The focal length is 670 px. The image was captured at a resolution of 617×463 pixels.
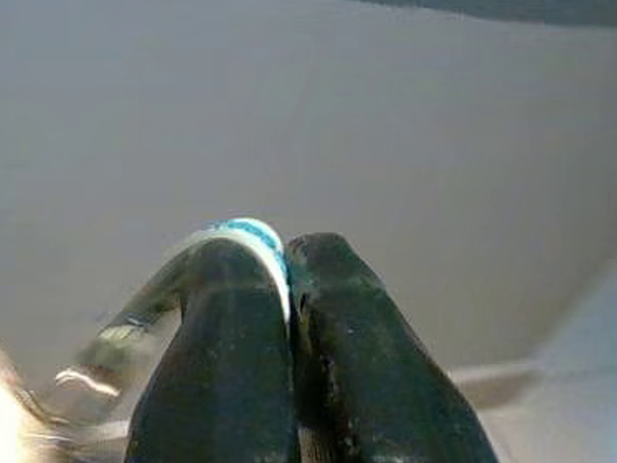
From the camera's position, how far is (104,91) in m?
0.442

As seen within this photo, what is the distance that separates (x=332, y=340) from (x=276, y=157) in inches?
18.53

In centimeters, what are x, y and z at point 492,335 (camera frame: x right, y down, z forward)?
(22.9, 13.2, 87.8)

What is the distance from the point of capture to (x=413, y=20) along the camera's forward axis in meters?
0.488

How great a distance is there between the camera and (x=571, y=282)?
2.866 feet

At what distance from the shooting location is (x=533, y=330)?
0.908 meters

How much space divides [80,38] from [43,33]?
2.2 cm

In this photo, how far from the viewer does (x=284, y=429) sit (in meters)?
0.061

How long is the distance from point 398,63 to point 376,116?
0.047m

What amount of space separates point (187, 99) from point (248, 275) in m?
0.409

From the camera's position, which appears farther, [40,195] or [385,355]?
[40,195]

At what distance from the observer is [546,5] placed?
1.710ft

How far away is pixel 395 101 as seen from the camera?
21.05 inches

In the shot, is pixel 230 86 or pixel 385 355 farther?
pixel 230 86

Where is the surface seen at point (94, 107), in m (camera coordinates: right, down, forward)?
(-0.148, -0.086, 0.448)

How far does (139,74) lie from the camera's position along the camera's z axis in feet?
1.447

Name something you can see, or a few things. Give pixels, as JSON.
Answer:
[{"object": "keys", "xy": [28, 414]}]
